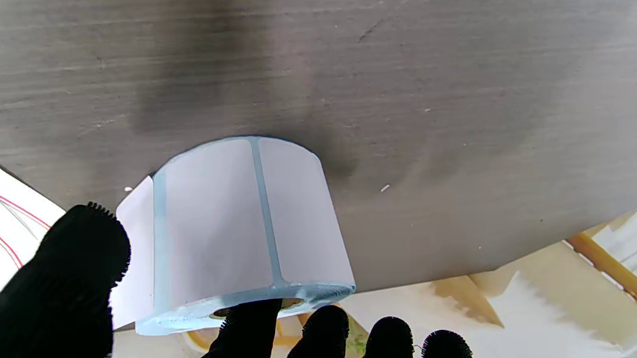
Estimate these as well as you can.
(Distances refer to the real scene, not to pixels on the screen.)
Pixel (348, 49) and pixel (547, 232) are 42.4 centimetres apart.
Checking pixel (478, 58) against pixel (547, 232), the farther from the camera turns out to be pixel (547, 232).
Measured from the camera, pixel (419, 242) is 34.0 centimetres away.
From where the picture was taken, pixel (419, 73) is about 12.1 centimetres away.
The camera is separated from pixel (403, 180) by 19.7 centimetres.
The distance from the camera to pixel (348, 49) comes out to 10.5 centimetres.
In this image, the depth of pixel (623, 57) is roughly 14.0 centimetres.
